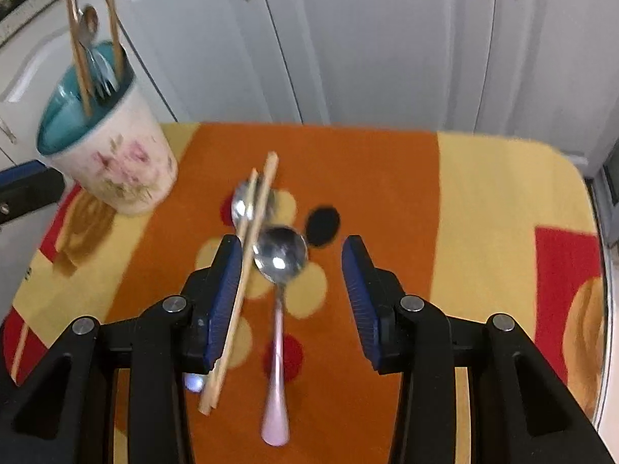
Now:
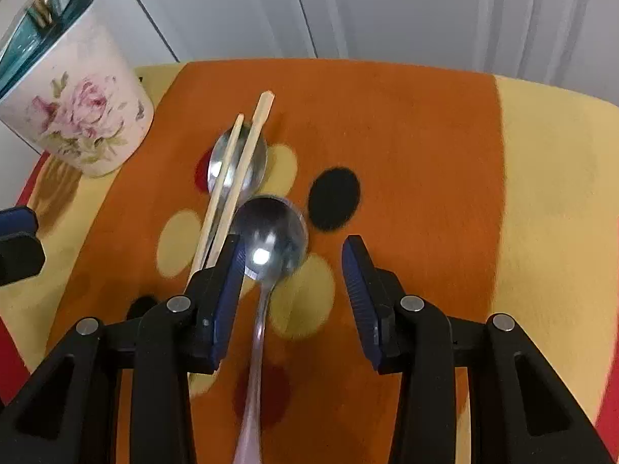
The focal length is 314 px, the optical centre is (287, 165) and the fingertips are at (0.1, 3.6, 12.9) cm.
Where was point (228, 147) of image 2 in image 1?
[247, 193]
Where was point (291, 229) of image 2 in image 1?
[296, 245]
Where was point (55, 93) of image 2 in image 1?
[111, 150]
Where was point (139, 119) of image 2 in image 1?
[169, 171]
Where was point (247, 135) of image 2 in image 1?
[260, 184]
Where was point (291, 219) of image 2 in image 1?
[296, 239]
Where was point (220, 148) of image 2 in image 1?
[240, 194]
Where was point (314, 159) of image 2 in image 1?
[308, 199]
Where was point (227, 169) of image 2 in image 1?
[248, 208]
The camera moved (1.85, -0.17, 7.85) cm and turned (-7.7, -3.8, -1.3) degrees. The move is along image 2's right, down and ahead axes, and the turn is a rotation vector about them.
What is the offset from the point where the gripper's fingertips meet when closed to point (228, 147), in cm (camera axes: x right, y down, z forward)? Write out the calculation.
In image 1: (247, 193)
Lens distortion: small
Without the rotation = (247, 193) rotated by (7.7, 3.8, 1.3) degrees = (268, 150)
Parallax in x = 268 - 228 = 40 px
Pixels from centre = 268 - 287 = -19 px
Depth = (focal length × move right - pixels from centre × move ahead) / parallax = (314 × 1.85 - (-19) × 7.85) / 40 = (580.9 - (-149.15)) / 40 = 730.05 / 40 = 18.3 cm
Right of the camera = (x - centre x) × depth / focal length = (228 - 287) × 18.3 / 314 = -3.4 cm
Down from the camera = (y - centre y) × depth / focal length = (147 - 165) × 18.3 / 314 = -1.0 cm
From the fingertips = (right, down, depth) - fingertips = (-3.4, -1.0, 18.3) - (0.1, 3.6, 12.9) = (-3.5, -4.6, 5.4) cm
Would closing now pinch that exact spot? no
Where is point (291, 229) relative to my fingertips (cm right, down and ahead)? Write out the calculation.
In image 1: (296, 245)
Lens distortion: too large to triangulate
Depth ≈ 14.0 cm
Right of the camera = (x - centre x) × depth / focal length = (291 - 287) × 14.0 / 314 = 0.2 cm
Down from the camera = (y - centre y) × depth / focal length = (229 - 165) × 14.0 / 314 = 2.9 cm
From the fingertips = (right, down, depth) - fingertips = (0.2, 2.9, 14.0) - (0.1, 3.6, 12.9) = (0.1, -0.7, 1.1) cm
Would closing now pinch that exact spot? maybe
